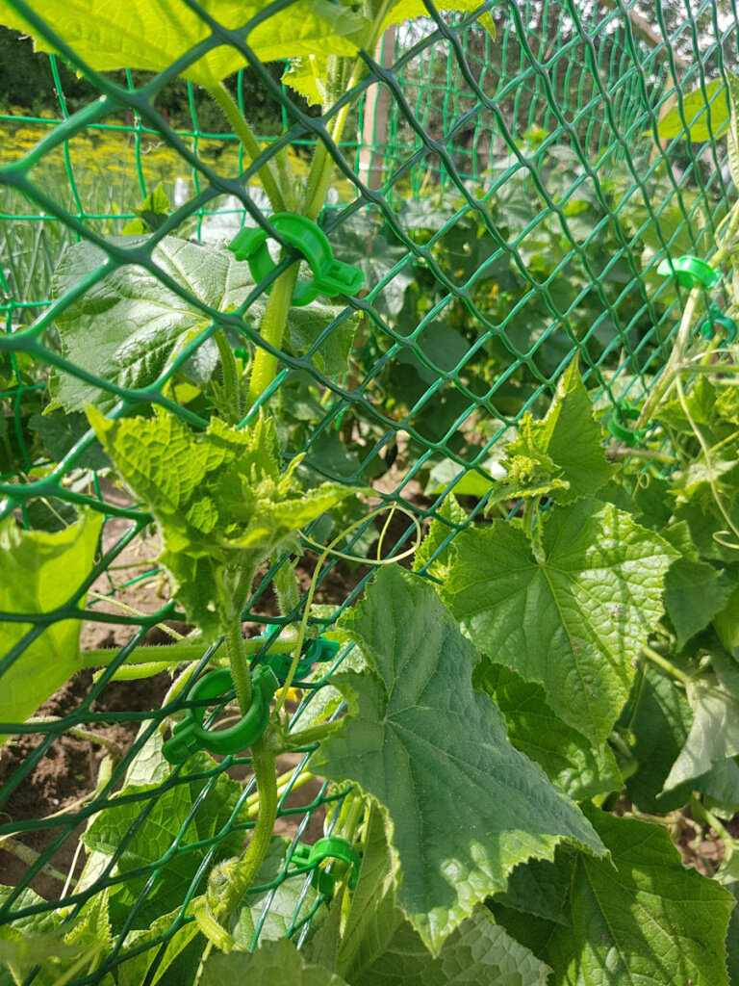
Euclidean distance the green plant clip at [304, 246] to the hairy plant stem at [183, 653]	0.130 meters
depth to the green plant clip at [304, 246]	0.315 meters
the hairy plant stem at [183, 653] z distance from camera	0.341 meters
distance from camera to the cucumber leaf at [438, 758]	0.358 meters
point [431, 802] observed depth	0.343 meters
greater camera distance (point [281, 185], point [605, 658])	point [605, 658]
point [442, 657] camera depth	0.393 meters
